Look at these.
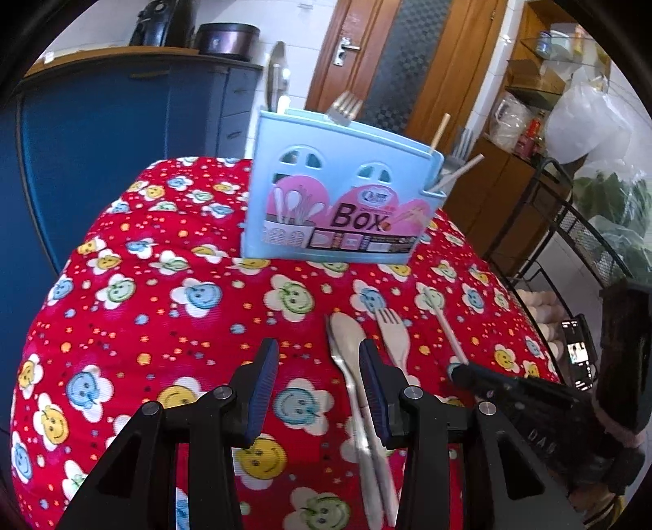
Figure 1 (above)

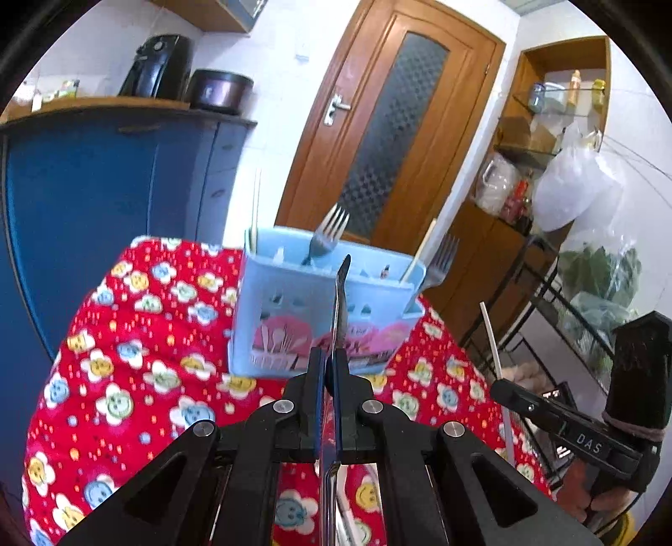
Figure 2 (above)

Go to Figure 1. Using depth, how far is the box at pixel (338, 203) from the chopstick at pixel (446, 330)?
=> 6.2 inches
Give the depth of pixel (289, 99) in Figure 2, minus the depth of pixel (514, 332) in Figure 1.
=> 32.6 inches
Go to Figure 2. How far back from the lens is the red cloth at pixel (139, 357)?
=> 7.9 inches
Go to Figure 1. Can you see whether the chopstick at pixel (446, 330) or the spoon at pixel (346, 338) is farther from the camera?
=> the chopstick
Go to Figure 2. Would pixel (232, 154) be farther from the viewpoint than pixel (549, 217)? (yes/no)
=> yes
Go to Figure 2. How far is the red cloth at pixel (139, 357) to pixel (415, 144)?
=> 56.8 inches
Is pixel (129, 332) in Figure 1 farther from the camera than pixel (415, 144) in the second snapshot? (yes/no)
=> no
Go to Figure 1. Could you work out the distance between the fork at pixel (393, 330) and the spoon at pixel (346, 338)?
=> 1.8 inches
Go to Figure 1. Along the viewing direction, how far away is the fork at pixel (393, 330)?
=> 7.9 inches
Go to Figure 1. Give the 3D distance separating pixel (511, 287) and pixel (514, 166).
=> 27.3 inches
